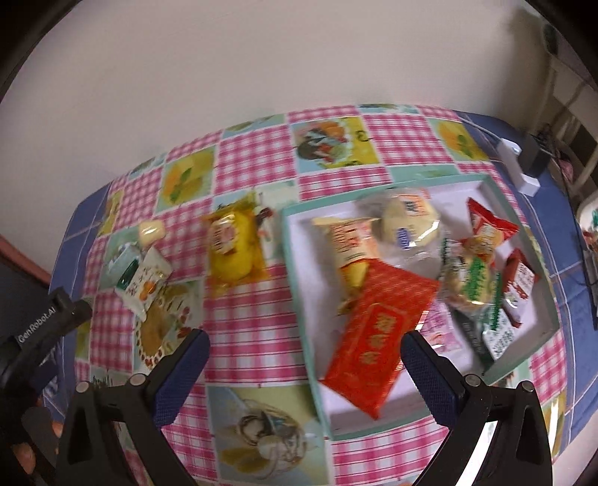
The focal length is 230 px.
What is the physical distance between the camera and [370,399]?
147 mm

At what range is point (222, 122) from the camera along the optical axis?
0.358m

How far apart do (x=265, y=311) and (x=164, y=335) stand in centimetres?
13.5

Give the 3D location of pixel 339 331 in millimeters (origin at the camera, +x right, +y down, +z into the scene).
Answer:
(34, 64, 209)

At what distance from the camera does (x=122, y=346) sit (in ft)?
0.768

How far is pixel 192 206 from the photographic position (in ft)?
1.013

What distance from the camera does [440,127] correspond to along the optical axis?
0.310 meters

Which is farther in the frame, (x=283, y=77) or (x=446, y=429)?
(x=283, y=77)

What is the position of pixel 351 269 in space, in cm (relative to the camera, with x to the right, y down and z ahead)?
(4.1, 0.5, 19.2)

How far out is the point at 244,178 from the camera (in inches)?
12.23

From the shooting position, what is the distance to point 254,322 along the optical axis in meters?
0.227

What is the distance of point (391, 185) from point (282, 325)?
0.190m

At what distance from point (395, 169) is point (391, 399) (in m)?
0.283

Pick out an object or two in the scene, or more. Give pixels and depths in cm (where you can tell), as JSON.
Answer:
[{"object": "red packet", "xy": [378, 333], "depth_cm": 16.2}, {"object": "white power strip", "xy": [527, 184]}, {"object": "yellow cake packet", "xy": [232, 247], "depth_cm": 22.0}]

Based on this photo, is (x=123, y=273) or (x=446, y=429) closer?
(x=446, y=429)

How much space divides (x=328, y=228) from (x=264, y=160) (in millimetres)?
180

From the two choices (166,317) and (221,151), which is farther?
(221,151)

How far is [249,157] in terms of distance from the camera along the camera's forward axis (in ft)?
1.065
